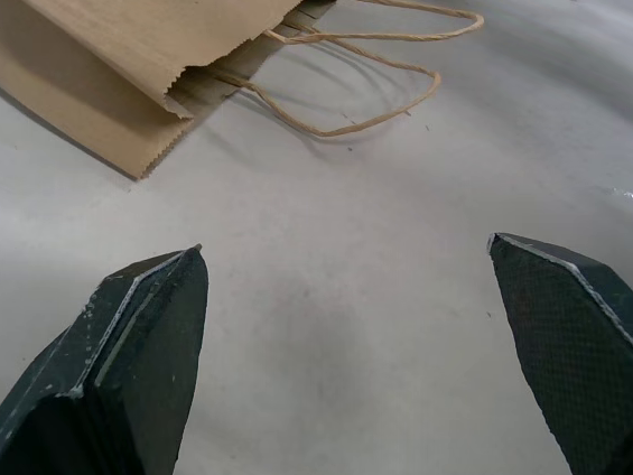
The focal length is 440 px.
Between point 263,258 and point 467,474, the greater distance from the camera belongs to point 263,258.
Between point 132,276 and point 584,99, the greater distance from the camera belongs to point 584,99.
Between point 346,307 and point 121,454, the greater distance from the camera belongs to point 346,307.
The z-distance from the camera to point 160,217 is 5.9 inches.
